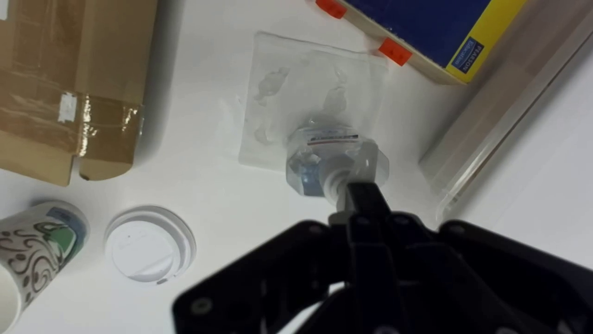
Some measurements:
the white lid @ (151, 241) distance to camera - 33.9 cm.
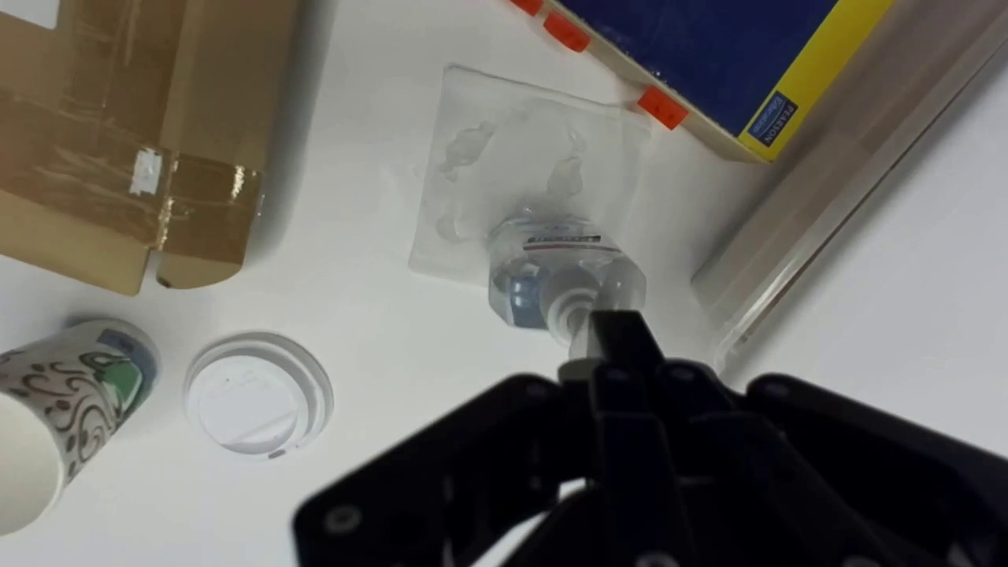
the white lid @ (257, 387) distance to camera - 35.9 cm.
